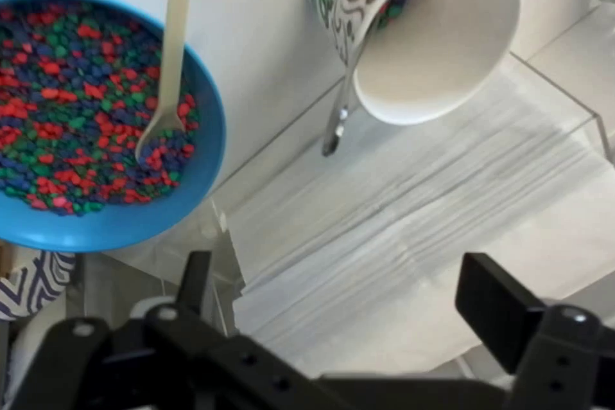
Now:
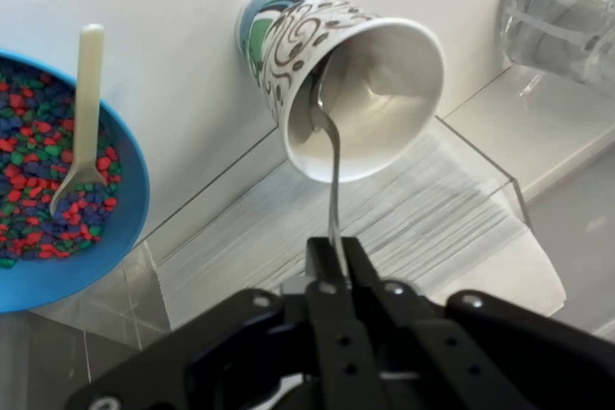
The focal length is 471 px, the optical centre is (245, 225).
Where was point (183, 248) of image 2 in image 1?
[251, 199]
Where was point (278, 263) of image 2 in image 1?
[347, 209]
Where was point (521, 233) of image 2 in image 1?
[603, 170]
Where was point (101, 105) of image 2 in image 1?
[185, 50]
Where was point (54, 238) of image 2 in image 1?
[137, 183]
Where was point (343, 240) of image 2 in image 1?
moved
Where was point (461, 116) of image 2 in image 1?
[543, 60]
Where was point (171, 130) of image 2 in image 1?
[243, 81]
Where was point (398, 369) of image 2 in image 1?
on the gripper
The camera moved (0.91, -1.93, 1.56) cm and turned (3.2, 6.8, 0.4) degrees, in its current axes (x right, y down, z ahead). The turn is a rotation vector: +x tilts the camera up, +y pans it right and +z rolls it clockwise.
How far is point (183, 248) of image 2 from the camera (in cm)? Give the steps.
Match in image 1: (251, 199)
Lens distortion: small
Corrected for the turn = (251, 199) rotated by (-3.2, -6.8, -0.4) degrees = (195, 225)
Disparity in y = 225 - 248 = -23 px
Pixels from centre = 225 - 225 = 0 px
Depth = (focal length * move down - pixels from centre * move ahead) / disparity = (471 * (-1.93) - 0 * 1.56) / (-23) = (-909.03 - 0) / (-23) = -909.03 / (-23) = 39.5 cm
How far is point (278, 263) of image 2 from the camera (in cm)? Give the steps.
Match in image 1: (347, 209)
Lens distortion: small
Corrected for the turn = (347, 209) rotated by (-3.2, -6.8, -0.4) degrees = (290, 235)
Disparity in y = 235 - 263 = -28 px
Pixels from centre = 235 - 225 = 10 px
Depth = (focal length * move down - pixels from centre * move ahead) / disparity = (471 * (-1.93) - 10 * 1.56) / (-28) = (-909.03 - 15.6) / (-28) = -924.63 / (-28) = 33.0 cm
